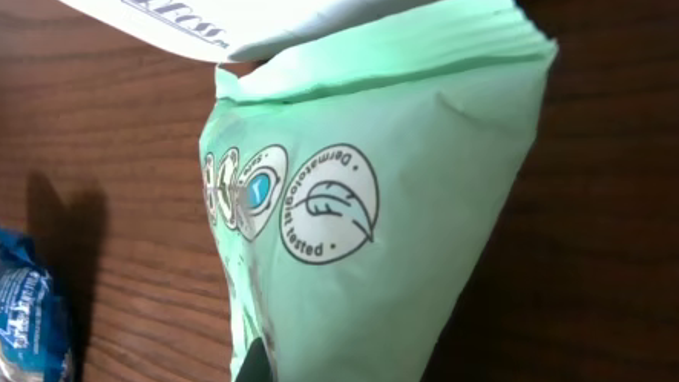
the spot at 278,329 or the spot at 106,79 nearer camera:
the spot at 278,329
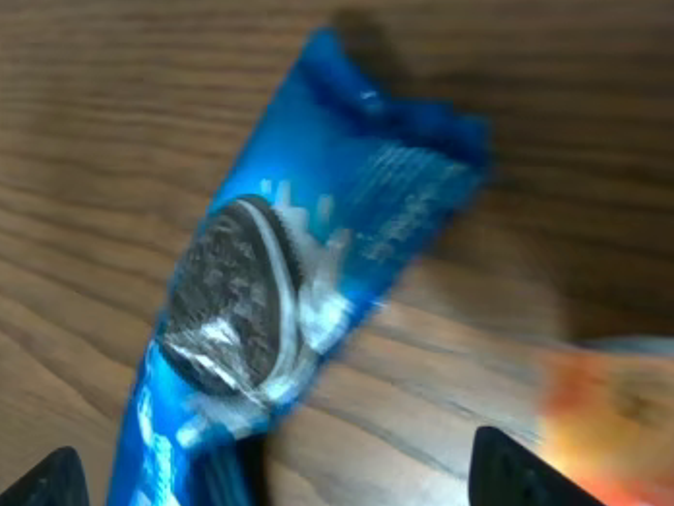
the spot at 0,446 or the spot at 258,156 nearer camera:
the spot at 258,156
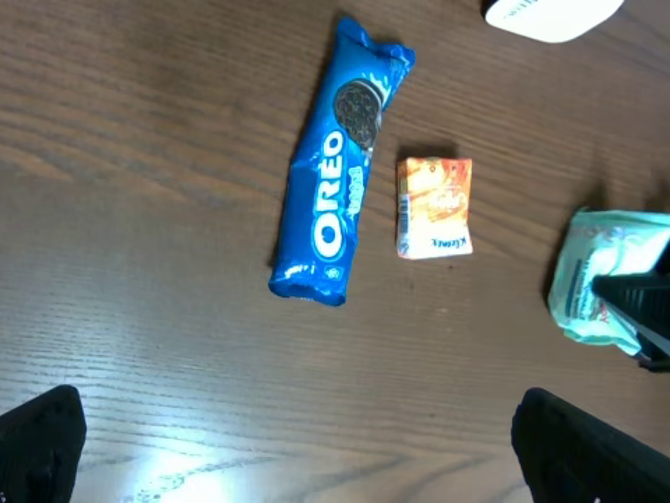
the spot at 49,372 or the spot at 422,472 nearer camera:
the spot at 49,372
